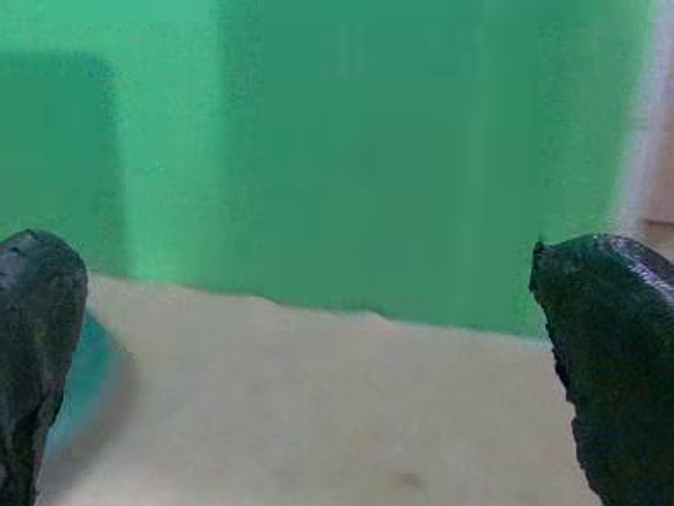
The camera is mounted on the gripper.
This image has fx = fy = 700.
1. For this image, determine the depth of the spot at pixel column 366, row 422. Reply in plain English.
It's roughly 0.368 m from the lens.
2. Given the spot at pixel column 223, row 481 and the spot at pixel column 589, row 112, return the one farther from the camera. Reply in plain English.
The more distant is the spot at pixel column 589, row 112.
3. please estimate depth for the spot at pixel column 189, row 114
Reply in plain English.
Roughly 0.448 m.
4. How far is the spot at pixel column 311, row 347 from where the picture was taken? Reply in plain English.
Looks like 0.432 m.
